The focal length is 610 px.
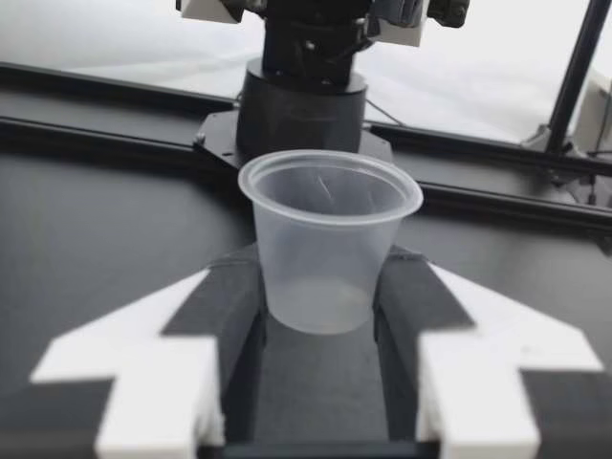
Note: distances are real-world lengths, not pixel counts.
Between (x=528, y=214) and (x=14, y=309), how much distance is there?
452 mm

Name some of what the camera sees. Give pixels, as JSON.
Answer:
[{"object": "cup", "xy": [327, 240]}]

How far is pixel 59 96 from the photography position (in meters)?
0.704

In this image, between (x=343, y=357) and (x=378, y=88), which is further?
(x=378, y=88)

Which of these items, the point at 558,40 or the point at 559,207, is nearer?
the point at 559,207

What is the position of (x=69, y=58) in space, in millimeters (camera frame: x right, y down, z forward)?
(-360, -237, 859)

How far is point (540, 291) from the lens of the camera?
0.479 metres

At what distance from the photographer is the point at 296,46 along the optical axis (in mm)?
538

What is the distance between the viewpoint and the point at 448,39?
0.864m

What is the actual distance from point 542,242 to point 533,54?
0.397 m

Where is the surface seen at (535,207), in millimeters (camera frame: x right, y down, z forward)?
(205, -19, 594)

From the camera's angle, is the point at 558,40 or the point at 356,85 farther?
the point at 558,40

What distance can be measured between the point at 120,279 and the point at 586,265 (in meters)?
0.383

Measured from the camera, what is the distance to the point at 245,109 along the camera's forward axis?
56.7 cm

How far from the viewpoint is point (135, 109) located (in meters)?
0.700

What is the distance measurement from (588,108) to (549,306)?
3.793ft

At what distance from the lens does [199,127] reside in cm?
68.2

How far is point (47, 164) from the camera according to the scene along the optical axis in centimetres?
54.7
